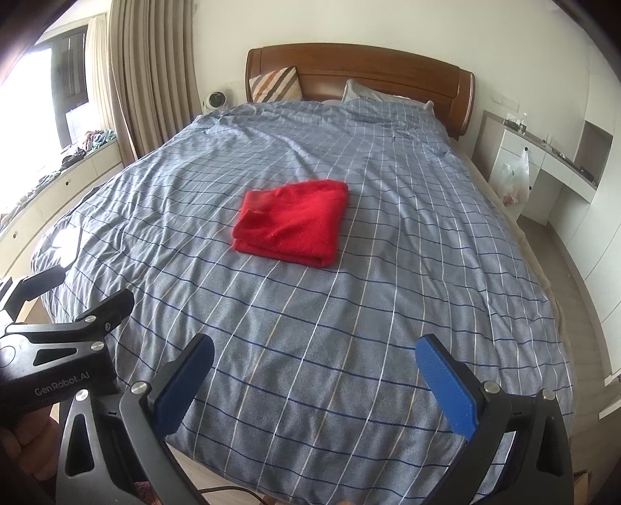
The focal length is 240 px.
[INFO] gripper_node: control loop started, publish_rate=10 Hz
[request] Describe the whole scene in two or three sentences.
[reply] A bedroom with a large bed under a checked cover, and a folded red cloth lying on it. There's a curtained window and a low cabinet on the left, and a white desk or vanity with a plastic bag hanging by it on the right. Dark gripper jaws reach in from the bottom of the frame.
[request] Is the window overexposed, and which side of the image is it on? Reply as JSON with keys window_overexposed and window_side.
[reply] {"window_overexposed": true, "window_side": "left"}
[request] Distance, the red garment near <293, 223> to the blue checked bedspread near <388, 291>, in centimeters? Round it. Leave out the unit.
[reply] 19
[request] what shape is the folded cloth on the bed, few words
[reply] Roughly rectangular, rounded corners
[request] Is the separation between the red garment near <293, 223> and the camera under 27 cm?
[reply] No.
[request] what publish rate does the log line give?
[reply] The log gives a publish rate of 10 Hz.
[request] The point at <176, 256> and the point at <144, 148>: which of them is farther from the lens?
[reply] point at <144, 148>
[request] From the camera, how far is the blue checked bedspread near <388, 291>, in centimeters? Round it. Leave out the unit.
[reply] 35
